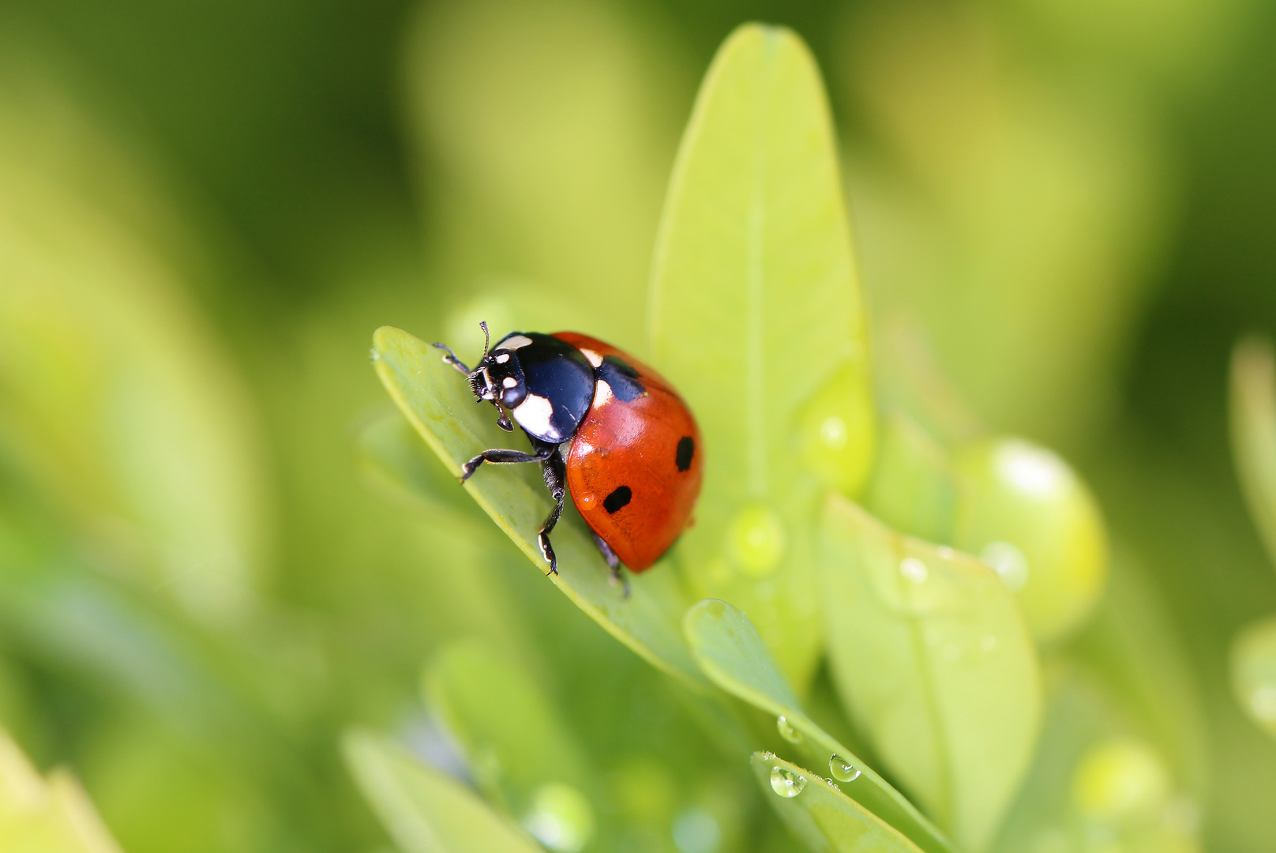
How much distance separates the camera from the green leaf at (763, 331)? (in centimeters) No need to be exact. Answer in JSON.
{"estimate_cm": 3}
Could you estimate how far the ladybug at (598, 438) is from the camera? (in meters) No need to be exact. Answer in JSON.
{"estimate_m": 0.04}
